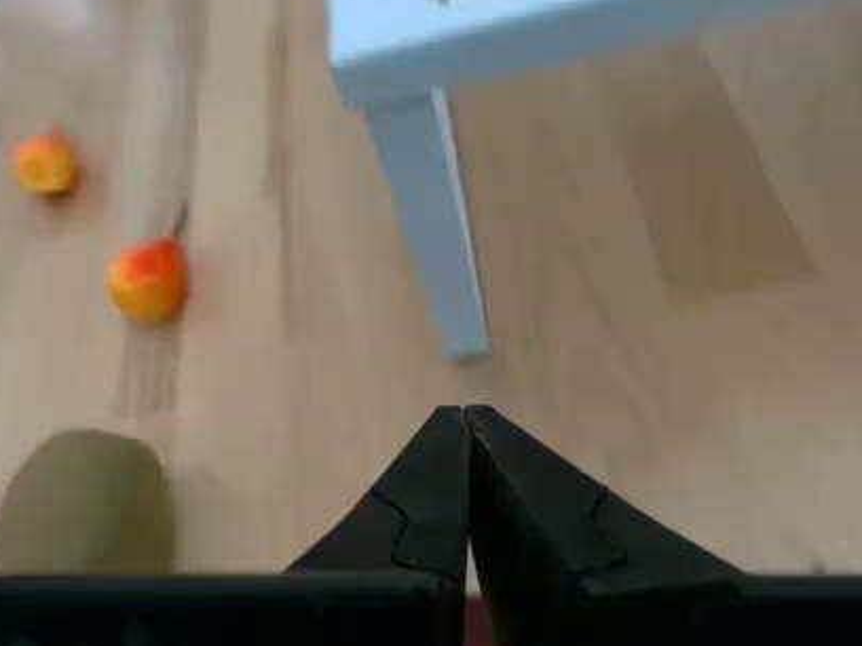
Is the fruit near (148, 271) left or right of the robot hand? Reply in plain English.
Looks like left.
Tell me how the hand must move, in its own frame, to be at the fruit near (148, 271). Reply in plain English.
The gripper should go 10.8 cm left, 2.2 cm down and 16.4 cm forward.
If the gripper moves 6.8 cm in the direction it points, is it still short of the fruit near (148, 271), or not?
Yes
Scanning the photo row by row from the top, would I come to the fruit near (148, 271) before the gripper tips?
Yes.
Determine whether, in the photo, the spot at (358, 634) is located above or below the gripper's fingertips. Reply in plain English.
In the photo, the spot at (358, 634) is below the gripper's fingertips.
